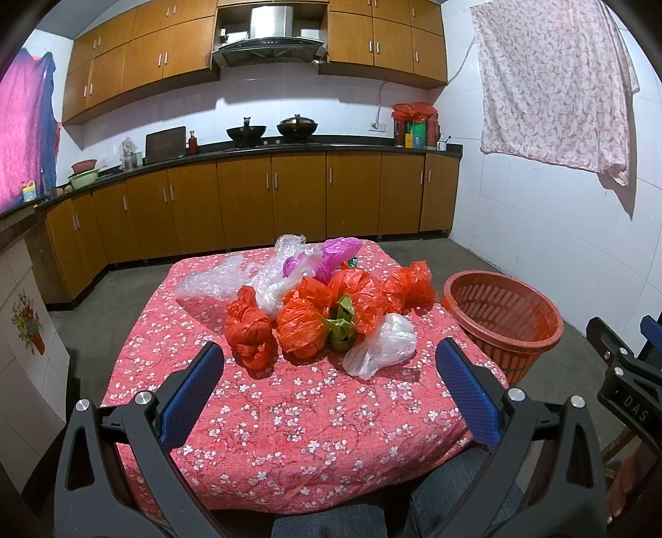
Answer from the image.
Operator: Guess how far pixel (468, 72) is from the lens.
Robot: Maybe 139.4 centimeters.
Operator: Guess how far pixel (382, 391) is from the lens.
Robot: Maybe 26.4 centimeters.
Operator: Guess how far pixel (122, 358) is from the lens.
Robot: Maybe 27.0 centimeters.
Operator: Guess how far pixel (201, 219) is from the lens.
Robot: Maybe 161.8 centimeters.
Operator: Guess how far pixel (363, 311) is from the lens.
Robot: Maybe 30.3 centimeters.
